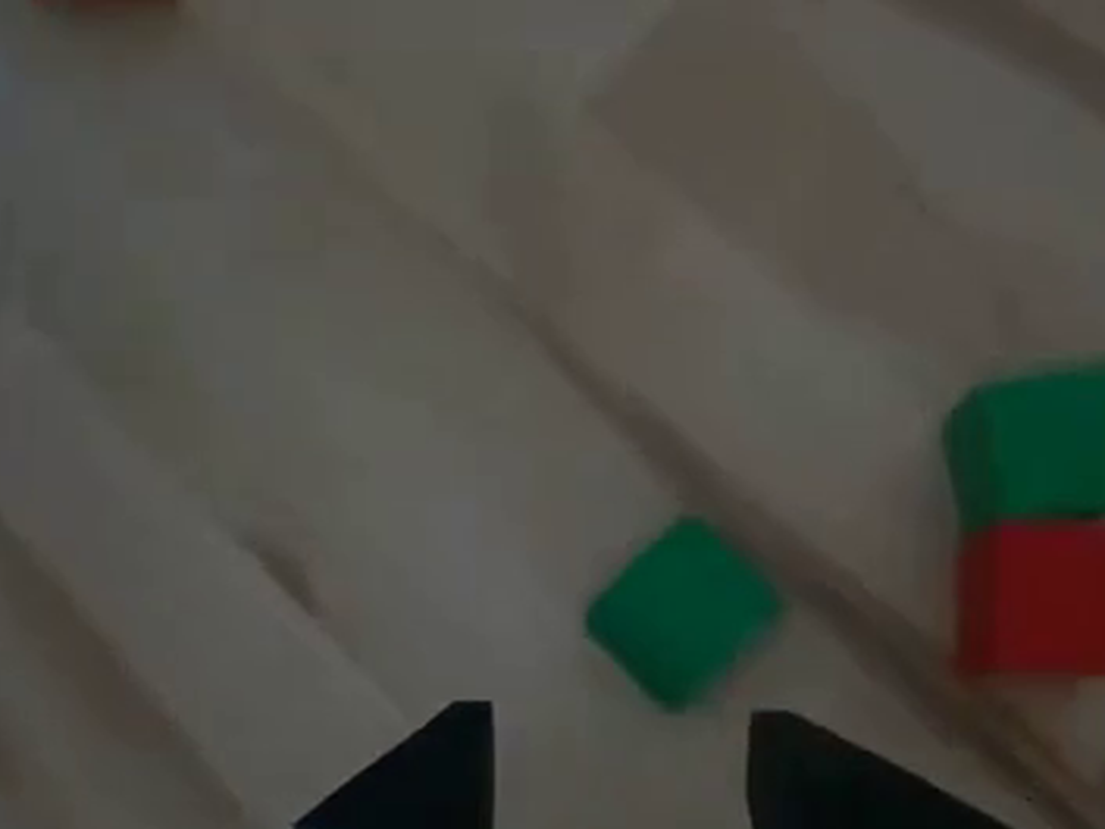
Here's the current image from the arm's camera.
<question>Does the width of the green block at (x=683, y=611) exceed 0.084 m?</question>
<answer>No.</answer>
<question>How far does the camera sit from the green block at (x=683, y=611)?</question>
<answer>22.5 cm.</answer>
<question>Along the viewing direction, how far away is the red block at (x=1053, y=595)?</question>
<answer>20.2 cm.</answer>
